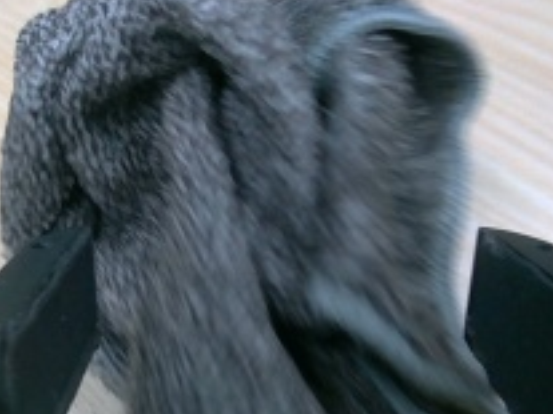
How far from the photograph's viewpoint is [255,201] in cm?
10.9

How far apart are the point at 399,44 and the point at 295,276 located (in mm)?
57

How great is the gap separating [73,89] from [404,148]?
0.222 feet

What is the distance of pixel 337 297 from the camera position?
0.105 meters

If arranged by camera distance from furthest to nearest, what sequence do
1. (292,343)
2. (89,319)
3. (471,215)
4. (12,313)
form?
1. (471,215)
2. (292,343)
3. (89,319)
4. (12,313)

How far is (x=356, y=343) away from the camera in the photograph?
0.108 metres

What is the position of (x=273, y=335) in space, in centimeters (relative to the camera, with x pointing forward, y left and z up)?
(10.2, 0.1, -2.3)

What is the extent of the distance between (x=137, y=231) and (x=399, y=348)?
55mm

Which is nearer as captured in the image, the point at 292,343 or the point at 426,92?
the point at 292,343

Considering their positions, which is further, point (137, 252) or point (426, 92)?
point (426, 92)

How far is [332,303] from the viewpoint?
0.344ft

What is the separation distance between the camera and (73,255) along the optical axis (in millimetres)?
84

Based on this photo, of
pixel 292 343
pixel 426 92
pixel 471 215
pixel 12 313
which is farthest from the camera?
pixel 471 215

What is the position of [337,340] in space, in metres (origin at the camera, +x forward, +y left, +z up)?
(0.111, -0.011, -0.025)

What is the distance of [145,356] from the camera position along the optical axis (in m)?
0.098

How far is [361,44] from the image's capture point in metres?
0.121

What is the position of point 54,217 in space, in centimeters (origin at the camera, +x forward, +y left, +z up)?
(12.9, 5.1, -0.2)

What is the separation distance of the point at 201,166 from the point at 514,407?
64 mm

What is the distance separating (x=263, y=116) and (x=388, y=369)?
2.06 inches

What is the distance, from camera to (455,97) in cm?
13.8

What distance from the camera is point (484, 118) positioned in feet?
0.635

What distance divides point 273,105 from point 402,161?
1.19 inches

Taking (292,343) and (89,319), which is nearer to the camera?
(89,319)
